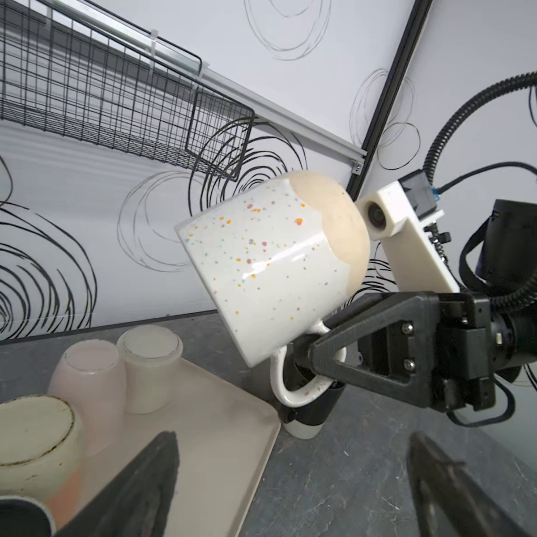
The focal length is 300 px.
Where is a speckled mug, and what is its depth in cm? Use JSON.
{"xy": [279, 245], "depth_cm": 14.8}
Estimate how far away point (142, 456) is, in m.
0.08
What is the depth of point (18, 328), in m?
0.47
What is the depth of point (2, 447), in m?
0.23
